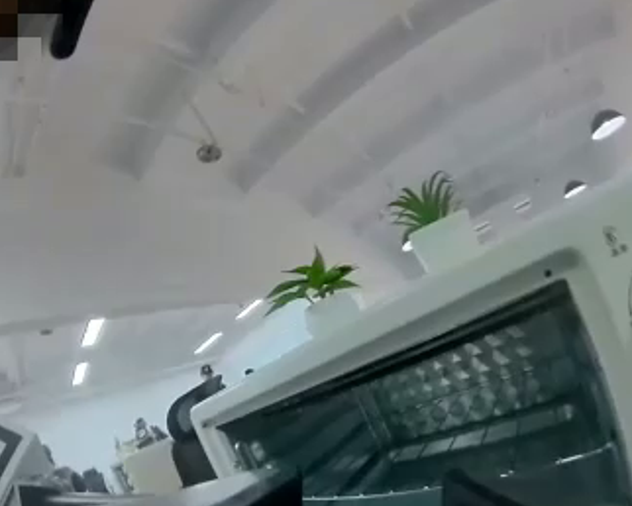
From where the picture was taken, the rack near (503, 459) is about 0.8 feet away.
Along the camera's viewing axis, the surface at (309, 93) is 10.2 feet out.
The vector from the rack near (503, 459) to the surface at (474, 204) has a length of 17.9 feet.
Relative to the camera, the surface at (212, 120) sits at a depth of 9.4 feet.
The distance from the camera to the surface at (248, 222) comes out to 13.0 feet.
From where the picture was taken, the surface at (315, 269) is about 1.0 feet away.
